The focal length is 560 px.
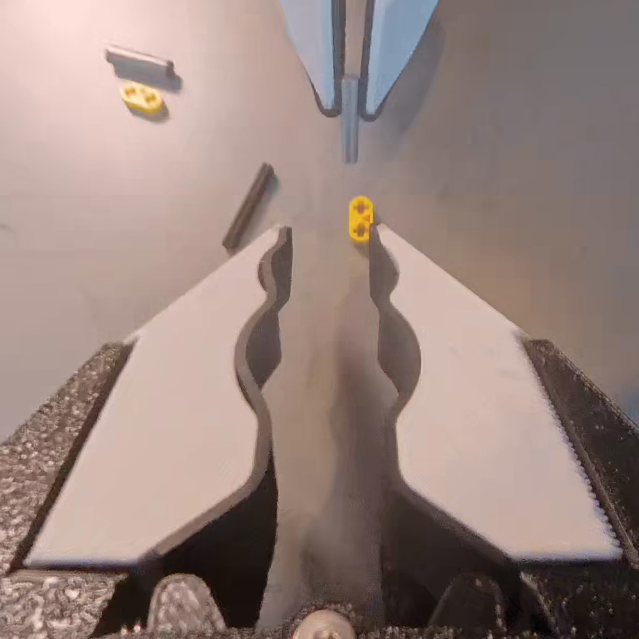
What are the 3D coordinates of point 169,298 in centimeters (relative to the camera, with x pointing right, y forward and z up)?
(-4.6, 17.4, 0.8)

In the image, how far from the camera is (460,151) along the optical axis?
0.598 feet

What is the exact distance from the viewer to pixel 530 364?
0.298 ft

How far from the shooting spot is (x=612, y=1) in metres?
0.196

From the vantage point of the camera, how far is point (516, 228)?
6.80 inches

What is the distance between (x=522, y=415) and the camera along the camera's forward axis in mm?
82

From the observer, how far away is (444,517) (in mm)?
69

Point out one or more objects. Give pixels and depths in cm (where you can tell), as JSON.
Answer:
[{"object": "black rod", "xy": [247, 206], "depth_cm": 17.6}, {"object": "grey pin", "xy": [349, 130]}, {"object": "grey table", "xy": [612, 59], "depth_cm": 18.8}]

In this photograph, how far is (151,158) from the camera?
19.0 cm

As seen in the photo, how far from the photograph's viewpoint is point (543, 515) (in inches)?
2.69

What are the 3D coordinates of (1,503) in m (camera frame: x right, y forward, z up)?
(-0.039, 0.072, -0.022)
